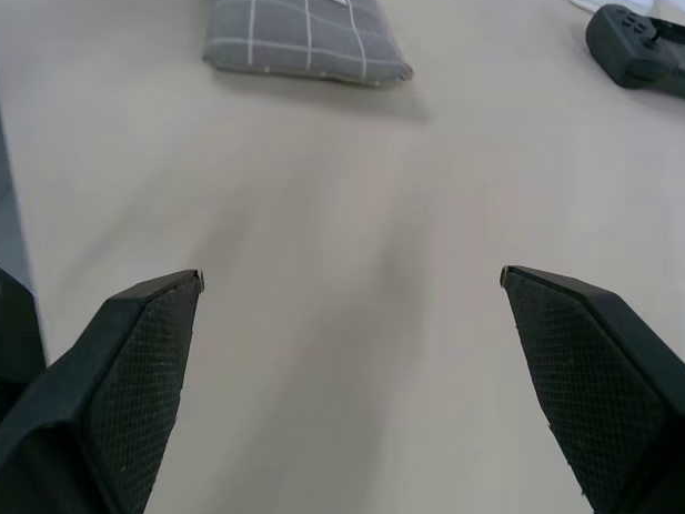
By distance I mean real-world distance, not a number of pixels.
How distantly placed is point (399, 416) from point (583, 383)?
9.6cm

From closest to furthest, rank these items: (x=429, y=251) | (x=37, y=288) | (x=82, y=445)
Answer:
(x=82, y=445), (x=37, y=288), (x=429, y=251)

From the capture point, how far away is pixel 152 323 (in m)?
0.074

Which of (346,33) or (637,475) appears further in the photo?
(346,33)

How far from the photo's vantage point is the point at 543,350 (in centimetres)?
8.6

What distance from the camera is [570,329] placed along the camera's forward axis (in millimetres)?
76

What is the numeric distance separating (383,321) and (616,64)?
1.153 ft

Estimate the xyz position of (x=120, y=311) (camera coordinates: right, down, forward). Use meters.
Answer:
(-0.036, 0.009, 0.070)

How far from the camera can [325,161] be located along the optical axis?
0.229 meters

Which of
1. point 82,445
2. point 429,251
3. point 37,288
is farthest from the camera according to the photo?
point 429,251

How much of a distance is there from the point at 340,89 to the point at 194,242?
14.3 cm

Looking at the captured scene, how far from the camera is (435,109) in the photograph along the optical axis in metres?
0.285

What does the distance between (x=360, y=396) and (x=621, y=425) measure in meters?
0.106

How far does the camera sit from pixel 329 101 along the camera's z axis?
258 millimetres

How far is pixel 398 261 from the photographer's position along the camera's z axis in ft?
0.665

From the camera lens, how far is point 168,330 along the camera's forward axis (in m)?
0.081

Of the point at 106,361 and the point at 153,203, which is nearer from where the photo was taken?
the point at 106,361

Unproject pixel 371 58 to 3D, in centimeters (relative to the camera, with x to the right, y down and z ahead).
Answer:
(1.8, -12.2, 26.8)

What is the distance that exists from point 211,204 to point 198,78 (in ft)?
0.301

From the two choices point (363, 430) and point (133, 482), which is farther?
point (363, 430)

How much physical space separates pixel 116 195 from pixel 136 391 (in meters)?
0.143

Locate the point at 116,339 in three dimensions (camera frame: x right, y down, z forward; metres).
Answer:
(-0.034, 0.012, 0.065)

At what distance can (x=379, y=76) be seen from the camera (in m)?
0.270
